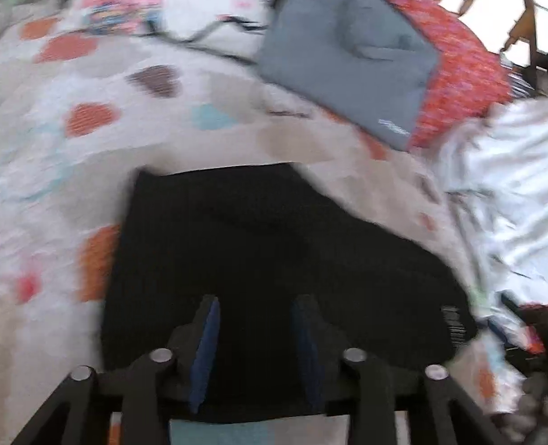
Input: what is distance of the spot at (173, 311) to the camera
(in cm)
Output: 15.6 cm
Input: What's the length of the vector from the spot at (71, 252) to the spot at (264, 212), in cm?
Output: 15.7 cm
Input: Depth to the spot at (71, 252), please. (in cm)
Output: 15.3 cm
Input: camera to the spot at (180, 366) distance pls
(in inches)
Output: 2.9 in
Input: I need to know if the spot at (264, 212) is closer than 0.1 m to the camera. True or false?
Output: False
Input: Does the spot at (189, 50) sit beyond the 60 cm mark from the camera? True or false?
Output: False
